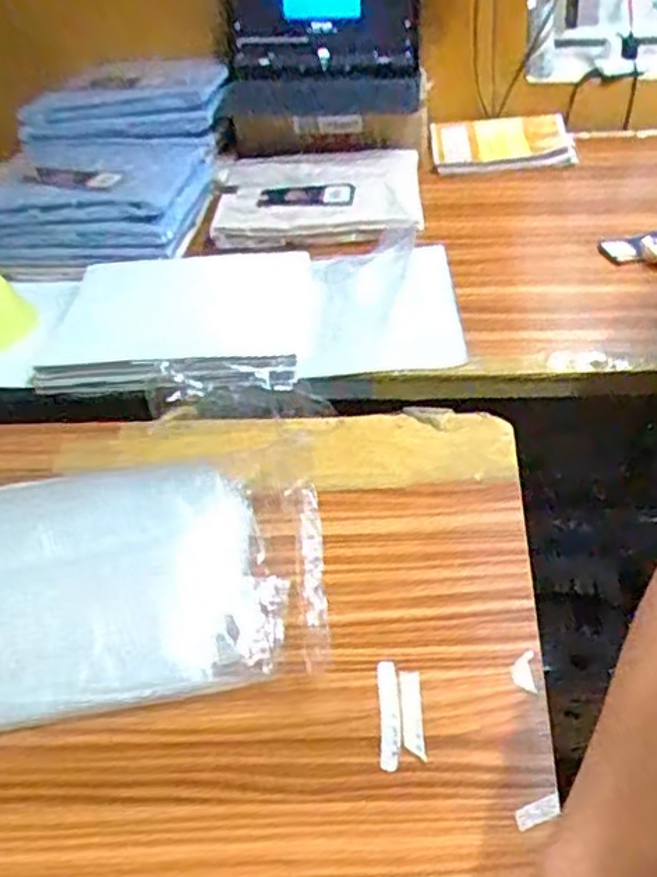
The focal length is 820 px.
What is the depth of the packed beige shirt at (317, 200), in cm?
108.9
